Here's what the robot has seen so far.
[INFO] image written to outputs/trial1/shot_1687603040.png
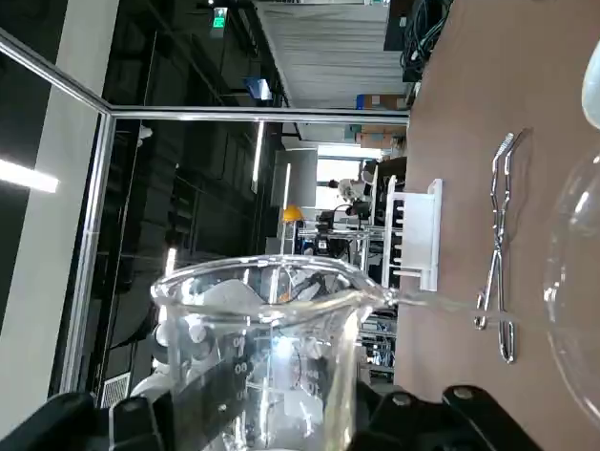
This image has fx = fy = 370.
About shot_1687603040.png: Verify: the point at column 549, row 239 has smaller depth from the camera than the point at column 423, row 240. yes
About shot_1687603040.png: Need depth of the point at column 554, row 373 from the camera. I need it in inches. about 11.3 inches
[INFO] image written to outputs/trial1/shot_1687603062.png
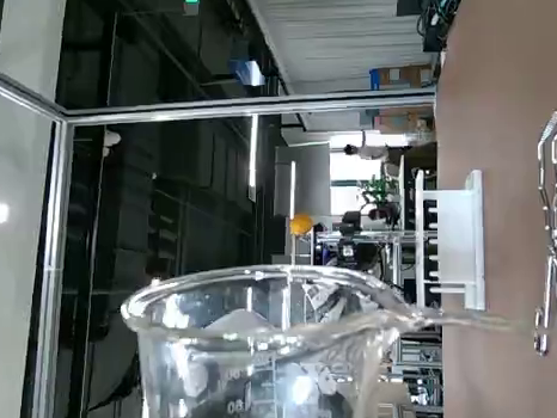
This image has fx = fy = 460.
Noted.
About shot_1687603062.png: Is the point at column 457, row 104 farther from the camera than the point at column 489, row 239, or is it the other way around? the point at column 457, row 104
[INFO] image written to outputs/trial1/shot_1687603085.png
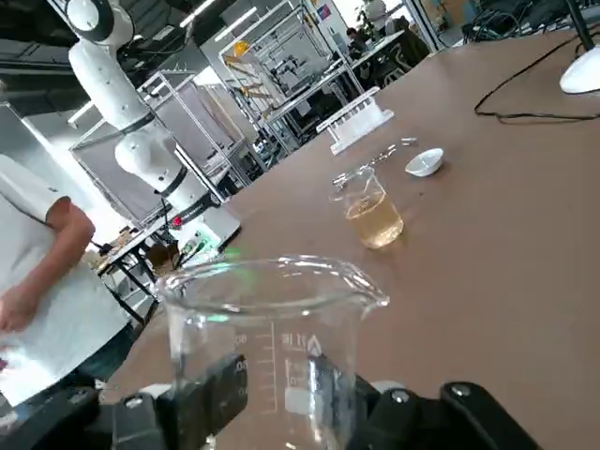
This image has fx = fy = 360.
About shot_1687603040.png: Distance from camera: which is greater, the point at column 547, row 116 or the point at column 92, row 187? the point at column 92, row 187
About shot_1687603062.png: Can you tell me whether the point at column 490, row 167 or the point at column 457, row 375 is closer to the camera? the point at column 490, row 167
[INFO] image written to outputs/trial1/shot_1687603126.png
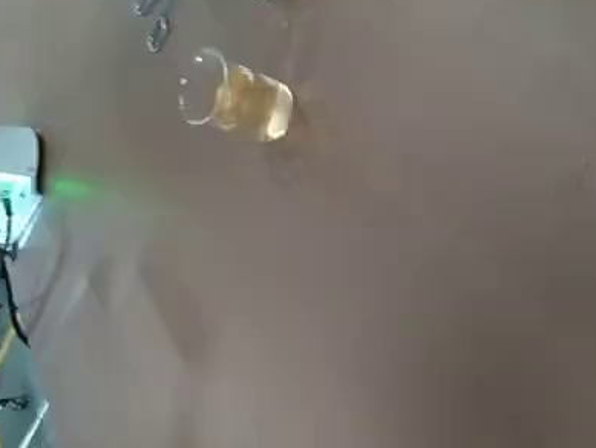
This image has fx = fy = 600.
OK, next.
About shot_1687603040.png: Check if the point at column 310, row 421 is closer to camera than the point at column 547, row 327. yes
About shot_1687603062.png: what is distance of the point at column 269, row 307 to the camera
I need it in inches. about 6.4 inches
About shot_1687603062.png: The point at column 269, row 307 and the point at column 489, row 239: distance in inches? about 22.8 inches
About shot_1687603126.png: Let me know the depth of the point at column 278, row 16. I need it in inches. about 28.1 inches
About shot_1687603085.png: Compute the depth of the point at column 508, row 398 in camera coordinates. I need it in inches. about 10.2 inches
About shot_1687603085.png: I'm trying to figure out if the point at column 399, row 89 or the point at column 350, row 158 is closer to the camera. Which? the point at column 350, row 158
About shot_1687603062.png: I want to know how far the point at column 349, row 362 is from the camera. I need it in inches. about 4.1 inches
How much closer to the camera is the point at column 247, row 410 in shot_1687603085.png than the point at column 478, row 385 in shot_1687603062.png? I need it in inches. 23.6 inches
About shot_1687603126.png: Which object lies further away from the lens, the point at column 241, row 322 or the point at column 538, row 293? the point at column 241, row 322
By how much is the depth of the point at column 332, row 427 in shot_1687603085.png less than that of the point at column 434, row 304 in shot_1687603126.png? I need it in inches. 14.8 inches
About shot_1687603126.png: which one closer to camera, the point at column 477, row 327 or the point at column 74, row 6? the point at column 477, row 327
